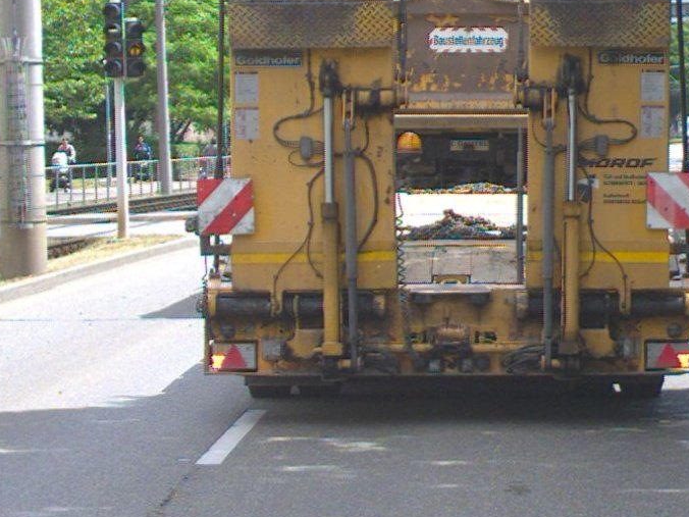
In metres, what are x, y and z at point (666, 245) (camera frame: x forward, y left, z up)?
(17.35, -1.60, 0.06)

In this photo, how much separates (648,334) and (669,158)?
0.89 m

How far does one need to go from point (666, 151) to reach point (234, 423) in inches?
109

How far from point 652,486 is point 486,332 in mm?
2614

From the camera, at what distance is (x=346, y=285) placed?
17.4m

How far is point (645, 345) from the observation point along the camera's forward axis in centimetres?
1754

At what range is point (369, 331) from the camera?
17.5 metres

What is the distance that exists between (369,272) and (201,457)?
134 cm

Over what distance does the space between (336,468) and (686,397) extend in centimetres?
347

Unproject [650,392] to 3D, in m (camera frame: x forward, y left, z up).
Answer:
(18.92, -1.66, -0.72)

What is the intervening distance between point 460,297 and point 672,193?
1.28 metres

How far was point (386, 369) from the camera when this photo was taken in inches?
684

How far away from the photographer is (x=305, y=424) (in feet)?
60.6

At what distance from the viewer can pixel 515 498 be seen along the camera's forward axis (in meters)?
14.8

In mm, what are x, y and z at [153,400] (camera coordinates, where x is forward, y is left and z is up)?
(20339, 1107, -816)

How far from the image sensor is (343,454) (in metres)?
16.9

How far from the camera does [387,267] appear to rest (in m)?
17.4

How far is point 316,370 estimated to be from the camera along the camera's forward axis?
17605 mm
